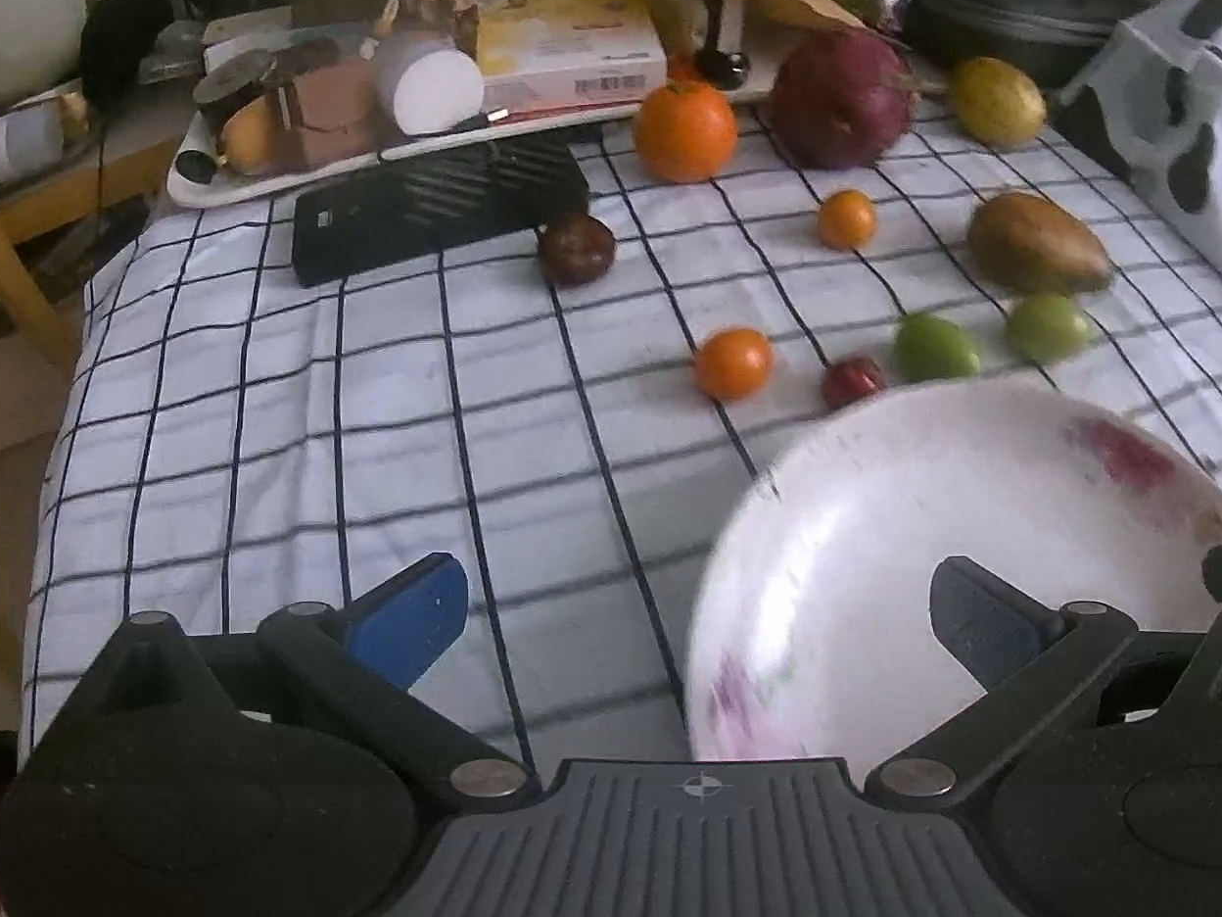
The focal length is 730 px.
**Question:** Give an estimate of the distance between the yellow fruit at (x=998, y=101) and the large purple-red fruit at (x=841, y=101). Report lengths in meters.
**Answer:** approximately 0.121 m

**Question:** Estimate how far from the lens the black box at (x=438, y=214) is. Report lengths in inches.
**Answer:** approximately 12.6 in

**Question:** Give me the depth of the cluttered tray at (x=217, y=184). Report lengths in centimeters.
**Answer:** approximately 33.6 cm

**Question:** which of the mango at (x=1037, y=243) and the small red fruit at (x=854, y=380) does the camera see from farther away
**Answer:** the mango

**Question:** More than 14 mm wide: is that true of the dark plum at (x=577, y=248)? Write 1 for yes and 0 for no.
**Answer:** 1

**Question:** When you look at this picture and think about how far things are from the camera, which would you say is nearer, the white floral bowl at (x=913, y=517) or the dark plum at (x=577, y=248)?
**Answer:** the white floral bowl

